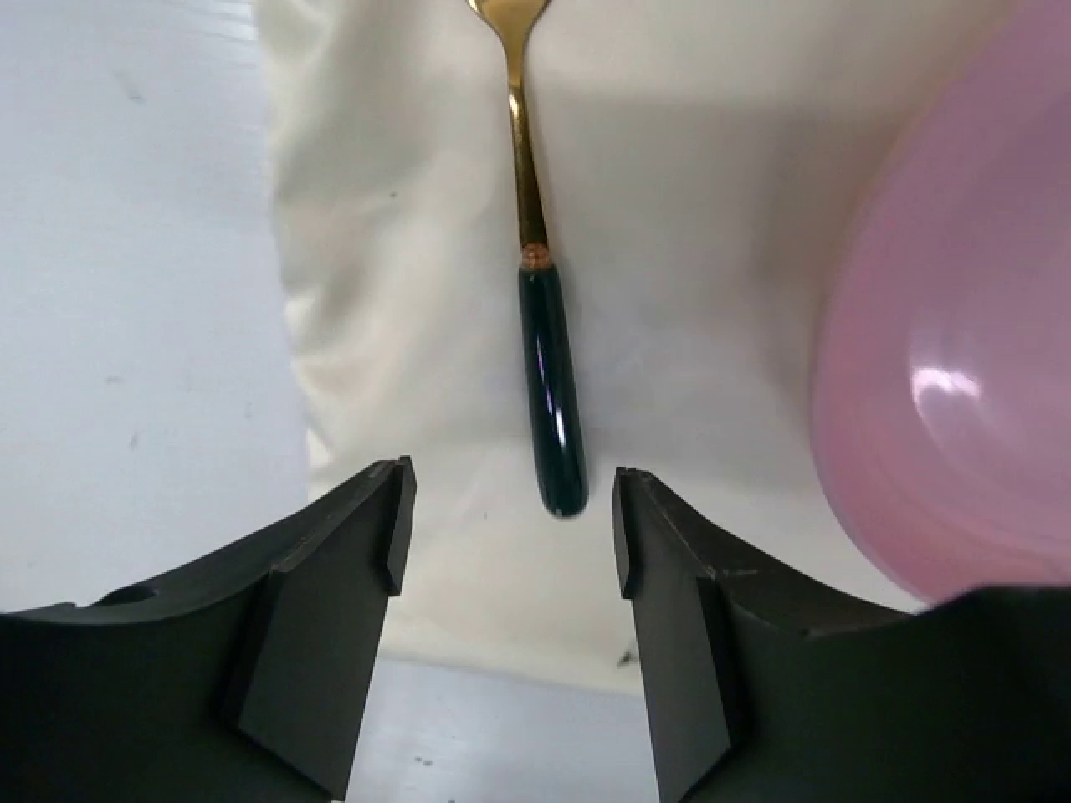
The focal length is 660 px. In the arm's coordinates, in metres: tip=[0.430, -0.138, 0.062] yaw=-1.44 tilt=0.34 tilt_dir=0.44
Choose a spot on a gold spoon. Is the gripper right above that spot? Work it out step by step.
Gold spoon: at (548, 363)
Spot straight below the gripper: (530, 391)
Gap right in the image: about 0.005 m
Gap up in the image: about 0.009 m
Image right, in the arm's axes = (cos(yaw), sin(yaw)) = (cos(-1.44), sin(-1.44)) = (0.130, -0.991)
Image up, in the arm's axes = (-sin(yaw), cos(yaw)) = (0.991, 0.130)
Move = gap right * image right + gap up * image up = 0.005 * (0.130, -0.991) + 0.009 * (0.991, 0.130) = (0.010, -0.004) m
Goal = tip + move = (0.430, -0.138) + (0.010, -0.004) = (0.440, -0.142) m
Length of the move = sqrt(0.010^2 + (-0.004)^2) = 0.011 m
Lined up (within 0.02 m)? 0.011 < 0.02, so yes
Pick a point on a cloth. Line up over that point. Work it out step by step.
Cloth: at (712, 132)
Spot straight below the gripper: (530, 391)
Gap right in the image: about 0.040 m
Gap up in the image: about 0.068 m
Image right, in the arm's axes = (cos(yaw), sin(yaw)) = (cos(-1.44), sin(-1.44)) = (0.130, -0.991)
Image up, in the arm's axes = (-sin(yaw), cos(yaw)) = (0.991, 0.130)
Move = gap right * image right + gap up * image up = 0.040 * (0.130, -0.991) + 0.068 * (0.991, 0.130) = (0.073, -0.031) m
Goal = tip + move = (0.430, -0.138) + (0.073, -0.031) = (0.503, -0.169) m
Length of the move = sqrt(0.073^2 + (-0.031)^2) = 0.079 m
Lined up before the move (within 0.02 m)? 0.079 >= 0.02, so no
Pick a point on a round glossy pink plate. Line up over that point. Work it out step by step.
Round glossy pink plate: at (942, 434)
Spot straight below the gripper: (530, 391)
Gap right in the image: about 0.114 m
Gap up in the image: about -0.007 m
Image right, in the arm's axes = (cos(yaw), sin(yaw)) = (cos(-1.44), sin(-1.44)) = (0.130, -0.991)
Image up, in the arm's axes = (-sin(yaw), cos(yaw)) = (0.991, 0.130)
Move = gap right * image right + gap up * image up = 0.114 * (0.130, -0.991) + (-0.007) * (0.991, 0.130) = (0.008, -0.114) m
Goal = tip + move = (0.430, -0.138) + (0.008, -0.114) = (0.438, -0.252) m
Length of the move = sqrt(0.008^2 + (-0.114)^2) = 0.114 m
Lined up before the move (within 0.02 m)? 0.114 >= 0.02, so no
